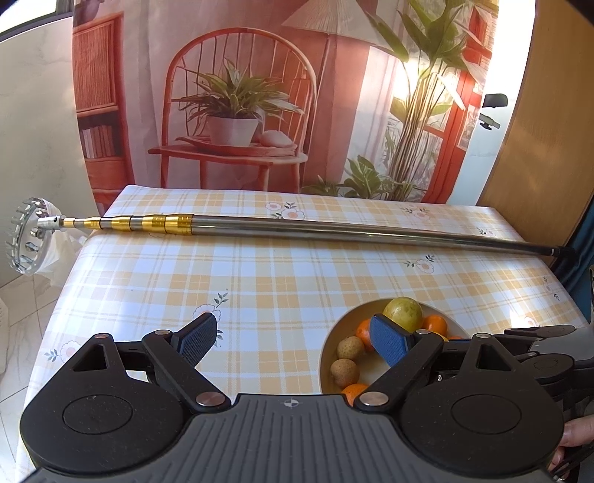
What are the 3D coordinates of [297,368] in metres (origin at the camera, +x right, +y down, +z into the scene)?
(0.006, 0.114, 0.257)

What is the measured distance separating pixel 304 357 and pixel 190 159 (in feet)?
2.228

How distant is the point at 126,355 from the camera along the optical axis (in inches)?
3.26

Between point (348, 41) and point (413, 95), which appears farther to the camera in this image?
point (413, 95)

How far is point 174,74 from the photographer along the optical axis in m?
0.568

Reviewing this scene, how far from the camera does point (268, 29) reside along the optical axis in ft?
1.673

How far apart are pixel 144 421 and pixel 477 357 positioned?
3.83 inches

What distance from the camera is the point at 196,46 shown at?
0.523 meters

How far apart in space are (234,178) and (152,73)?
1.313 ft

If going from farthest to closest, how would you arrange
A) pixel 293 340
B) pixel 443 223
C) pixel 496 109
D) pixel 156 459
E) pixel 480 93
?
pixel 496 109 → pixel 480 93 → pixel 443 223 → pixel 293 340 → pixel 156 459

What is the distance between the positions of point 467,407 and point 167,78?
2.643 ft

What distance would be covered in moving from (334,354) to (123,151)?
80.9cm

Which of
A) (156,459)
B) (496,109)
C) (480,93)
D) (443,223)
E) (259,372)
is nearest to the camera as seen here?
(156,459)

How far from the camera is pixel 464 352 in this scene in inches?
3.26

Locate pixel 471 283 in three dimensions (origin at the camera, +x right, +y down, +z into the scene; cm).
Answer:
(28.8, 5.1, 37.7)

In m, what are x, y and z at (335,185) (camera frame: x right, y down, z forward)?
(0.134, -0.203, 0.825)

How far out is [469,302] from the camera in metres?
0.345

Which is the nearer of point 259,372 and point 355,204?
point 259,372

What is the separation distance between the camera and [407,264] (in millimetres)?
396

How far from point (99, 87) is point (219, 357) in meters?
0.798

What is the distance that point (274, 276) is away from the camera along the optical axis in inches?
13.68

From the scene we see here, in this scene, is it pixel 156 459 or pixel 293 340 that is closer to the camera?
pixel 156 459

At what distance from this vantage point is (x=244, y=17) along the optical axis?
0.483 meters
